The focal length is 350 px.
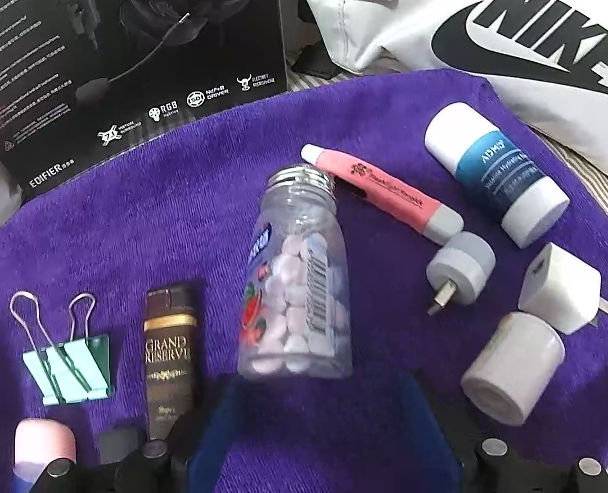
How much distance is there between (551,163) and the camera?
0.140 meters

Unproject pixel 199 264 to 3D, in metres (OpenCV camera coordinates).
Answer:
(-0.047, 0.007, 0.152)

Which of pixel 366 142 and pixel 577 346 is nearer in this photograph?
pixel 577 346

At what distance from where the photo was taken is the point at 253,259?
0.119 m

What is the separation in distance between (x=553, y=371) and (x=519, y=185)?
0.080 meters

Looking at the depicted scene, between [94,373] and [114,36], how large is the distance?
179 millimetres

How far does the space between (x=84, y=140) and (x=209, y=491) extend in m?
0.220

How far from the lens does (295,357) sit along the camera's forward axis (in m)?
0.095

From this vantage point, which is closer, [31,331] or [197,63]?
[31,331]

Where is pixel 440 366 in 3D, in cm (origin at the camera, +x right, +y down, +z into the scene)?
(5.2, 4.5, 11.9)

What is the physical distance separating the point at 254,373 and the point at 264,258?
0.038 m

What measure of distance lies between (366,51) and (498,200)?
0.137 meters

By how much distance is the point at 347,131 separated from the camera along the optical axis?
18.1cm

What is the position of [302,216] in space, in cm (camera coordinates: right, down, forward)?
(-0.1, -1.1, 12.1)

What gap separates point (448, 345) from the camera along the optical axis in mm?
123

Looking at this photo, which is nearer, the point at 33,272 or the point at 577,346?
the point at 577,346

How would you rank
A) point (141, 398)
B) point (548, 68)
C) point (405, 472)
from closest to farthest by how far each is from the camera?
1. point (405, 472)
2. point (141, 398)
3. point (548, 68)

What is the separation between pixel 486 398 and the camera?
0.098 m

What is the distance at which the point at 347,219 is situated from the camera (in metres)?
0.159

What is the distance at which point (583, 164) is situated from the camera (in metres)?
0.188

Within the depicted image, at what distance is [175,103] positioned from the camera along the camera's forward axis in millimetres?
206

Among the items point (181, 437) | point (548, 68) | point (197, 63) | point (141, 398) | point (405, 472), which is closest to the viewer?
point (181, 437)

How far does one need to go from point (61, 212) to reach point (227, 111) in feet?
0.331
